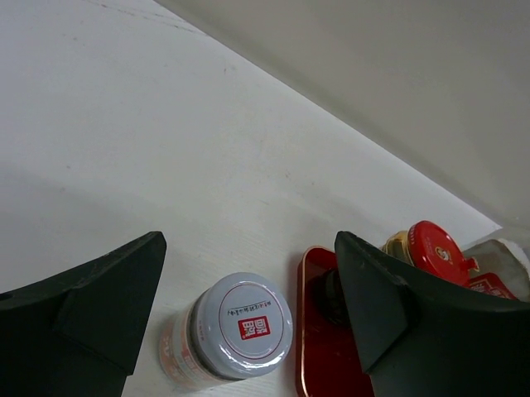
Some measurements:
What's the range from the camera to the tray at 319,351 in centimeters?
Answer:
31.7
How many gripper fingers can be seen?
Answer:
Two gripper fingers can be seen.
L/R offset to the grey-lidded jar at 238,329 from the tips in centimeters? Count right as positive.
Answer:
-0.7
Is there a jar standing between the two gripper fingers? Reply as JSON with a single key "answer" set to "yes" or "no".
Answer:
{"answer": "yes"}
In which lateral direction, left or right, does the tray at 319,351 sit relative to the gripper?
Answer:
right
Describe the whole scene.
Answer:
Two dark gripper fingers reach in from the bottom corners over a plain whitish surface. A round container with a silvery-grey lid sits between them, and a red open container and a red-capped item are at the lower right. The rest of the view is mostly bare surface, with a pale greyish area across the upper right.
